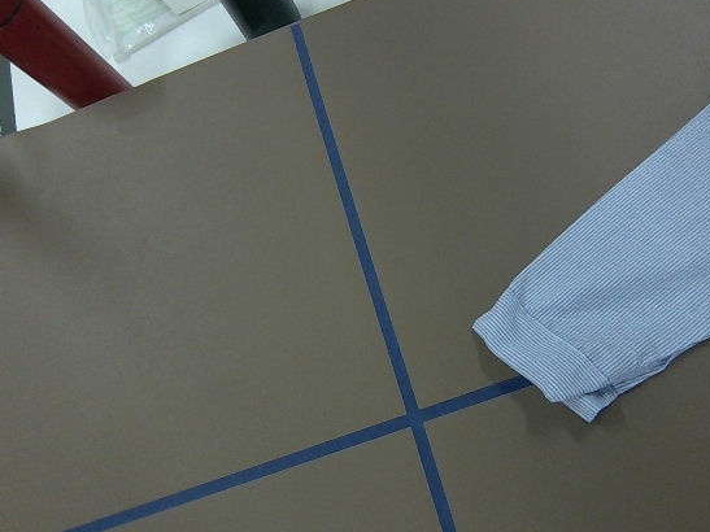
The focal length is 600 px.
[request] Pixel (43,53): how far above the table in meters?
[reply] 0.056 m.
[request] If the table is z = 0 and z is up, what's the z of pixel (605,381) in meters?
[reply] 0.020 m.
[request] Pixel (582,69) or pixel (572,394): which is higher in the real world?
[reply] Pixel (572,394).
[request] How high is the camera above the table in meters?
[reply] 0.473 m.
